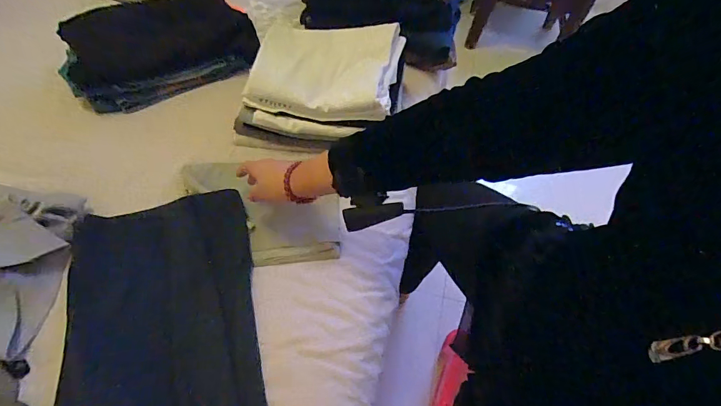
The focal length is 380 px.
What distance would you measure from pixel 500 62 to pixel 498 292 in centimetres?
152.3

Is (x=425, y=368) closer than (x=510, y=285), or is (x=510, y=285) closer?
(x=510, y=285)

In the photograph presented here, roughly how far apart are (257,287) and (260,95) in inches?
11.89

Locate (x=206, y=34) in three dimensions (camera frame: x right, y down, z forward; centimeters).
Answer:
(-28.7, -31.4, 71.4)

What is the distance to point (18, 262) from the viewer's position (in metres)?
0.499

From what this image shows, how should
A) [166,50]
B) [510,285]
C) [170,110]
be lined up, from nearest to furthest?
[510,285], [166,50], [170,110]

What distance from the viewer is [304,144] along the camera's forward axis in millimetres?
664

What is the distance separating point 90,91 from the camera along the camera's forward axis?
2.188 feet

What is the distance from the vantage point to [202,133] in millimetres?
1062

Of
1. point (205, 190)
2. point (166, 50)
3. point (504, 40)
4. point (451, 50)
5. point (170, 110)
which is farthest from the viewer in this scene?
point (504, 40)

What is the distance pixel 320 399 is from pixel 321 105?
418 millimetres

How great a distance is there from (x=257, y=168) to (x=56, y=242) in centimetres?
28.7

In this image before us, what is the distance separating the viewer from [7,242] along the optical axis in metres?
0.497

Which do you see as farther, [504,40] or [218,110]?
[504,40]

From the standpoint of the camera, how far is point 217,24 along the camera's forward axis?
72.1 cm

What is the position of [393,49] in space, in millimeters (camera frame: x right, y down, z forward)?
(55, -256, 637)

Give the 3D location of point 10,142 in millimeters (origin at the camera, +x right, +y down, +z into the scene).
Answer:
(-666, -114, 734)

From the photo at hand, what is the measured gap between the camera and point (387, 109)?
0.602 m

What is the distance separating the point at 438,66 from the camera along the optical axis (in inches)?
32.88

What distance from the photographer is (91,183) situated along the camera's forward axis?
0.830m

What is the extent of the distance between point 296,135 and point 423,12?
35.9 centimetres

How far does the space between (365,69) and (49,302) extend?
0.566m
